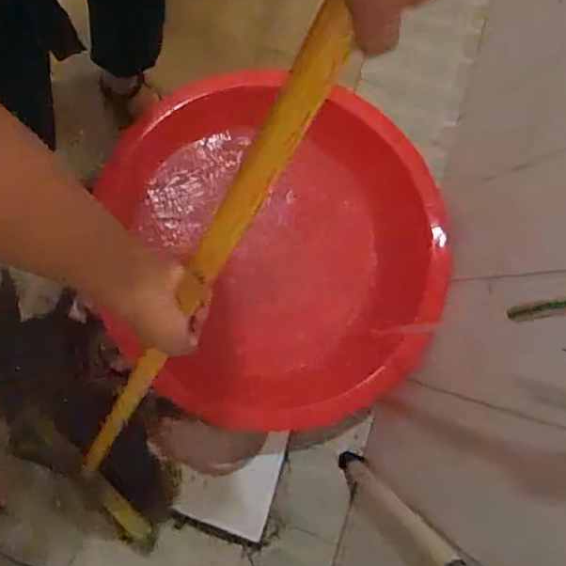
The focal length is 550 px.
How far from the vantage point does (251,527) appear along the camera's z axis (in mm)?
1209

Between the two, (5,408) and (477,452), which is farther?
(5,408)

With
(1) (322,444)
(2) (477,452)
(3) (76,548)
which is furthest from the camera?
(1) (322,444)

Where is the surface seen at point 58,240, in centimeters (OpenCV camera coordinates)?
(-51.2, -10.0, 117.6)

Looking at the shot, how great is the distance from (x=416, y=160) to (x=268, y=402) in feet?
1.915

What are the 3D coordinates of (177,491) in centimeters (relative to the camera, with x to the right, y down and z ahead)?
(-23.2, 41.9, 119.6)

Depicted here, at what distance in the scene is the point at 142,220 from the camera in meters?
1.207

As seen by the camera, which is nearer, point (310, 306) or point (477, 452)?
point (477, 452)

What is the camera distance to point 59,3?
90.0 cm

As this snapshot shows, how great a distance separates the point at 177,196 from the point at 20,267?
38.6 cm

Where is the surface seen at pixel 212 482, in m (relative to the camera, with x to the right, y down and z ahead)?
(-0.164, 0.408, 1.230)

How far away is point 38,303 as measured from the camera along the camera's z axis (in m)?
1.147

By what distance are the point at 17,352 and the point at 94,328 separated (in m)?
0.180

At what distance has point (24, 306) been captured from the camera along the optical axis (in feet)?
3.716

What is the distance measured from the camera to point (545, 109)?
1.186m

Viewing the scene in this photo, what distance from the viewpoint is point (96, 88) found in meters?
1.161

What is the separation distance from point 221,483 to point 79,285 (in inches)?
20.49

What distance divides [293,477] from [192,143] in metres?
0.754

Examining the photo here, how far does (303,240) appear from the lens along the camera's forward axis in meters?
1.269

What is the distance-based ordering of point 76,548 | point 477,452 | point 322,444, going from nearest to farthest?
point 477,452 < point 76,548 < point 322,444

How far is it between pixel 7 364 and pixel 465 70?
126.2 centimetres

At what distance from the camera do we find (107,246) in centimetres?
119.9
